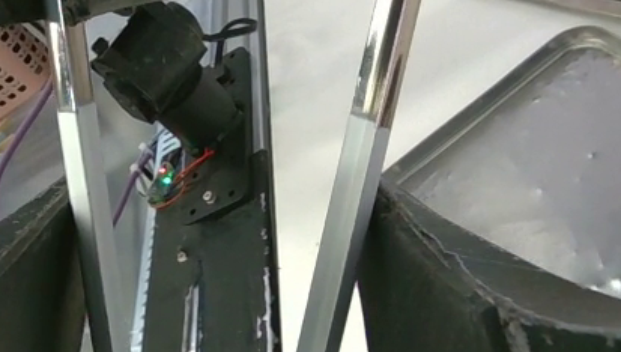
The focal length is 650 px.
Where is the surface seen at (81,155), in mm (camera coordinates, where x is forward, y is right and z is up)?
(112, -41, 3)

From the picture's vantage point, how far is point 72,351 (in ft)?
0.40

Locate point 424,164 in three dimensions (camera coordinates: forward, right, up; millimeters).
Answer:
(444, 74, 8)

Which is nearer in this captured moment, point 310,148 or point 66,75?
point 66,75

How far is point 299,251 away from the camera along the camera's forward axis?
0.47 m

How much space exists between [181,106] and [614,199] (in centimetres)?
32.3

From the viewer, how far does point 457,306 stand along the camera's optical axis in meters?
0.08

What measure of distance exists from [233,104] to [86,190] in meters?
0.46

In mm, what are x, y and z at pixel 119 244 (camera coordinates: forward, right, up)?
(582, -174, -62)

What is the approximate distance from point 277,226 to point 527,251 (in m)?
0.19

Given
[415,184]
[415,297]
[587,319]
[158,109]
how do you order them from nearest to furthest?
[587,319], [415,297], [415,184], [158,109]

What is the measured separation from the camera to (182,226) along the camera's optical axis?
544 mm

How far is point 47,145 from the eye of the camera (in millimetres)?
791

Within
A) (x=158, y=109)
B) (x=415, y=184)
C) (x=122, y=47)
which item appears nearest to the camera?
(x=415, y=184)

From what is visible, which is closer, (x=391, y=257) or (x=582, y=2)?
(x=391, y=257)

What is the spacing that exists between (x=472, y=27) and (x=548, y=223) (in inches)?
7.07

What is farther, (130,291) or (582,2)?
(130,291)

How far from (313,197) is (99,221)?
0.37 meters

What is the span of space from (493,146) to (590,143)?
56 millimetres

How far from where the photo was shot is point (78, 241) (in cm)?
11.8

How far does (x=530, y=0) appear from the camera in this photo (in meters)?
0.48

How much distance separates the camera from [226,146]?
56.2 centimetres

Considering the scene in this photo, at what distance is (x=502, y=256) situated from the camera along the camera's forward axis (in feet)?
0.32
